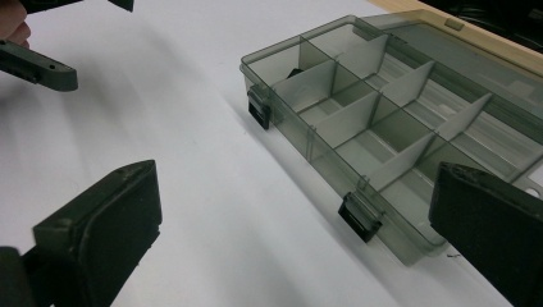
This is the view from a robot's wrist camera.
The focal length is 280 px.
How far from the camera would you say the surface at x=387, y=210 is? Answer in m. Digits only. -> 0.151
distance camera the surface at x=492, y=197
Answer in m. Digits only. -> 0.069
How far into the scene is the surface at x=62, y=49, counting from the camera? Answer in m. Digits only. -> 0.330
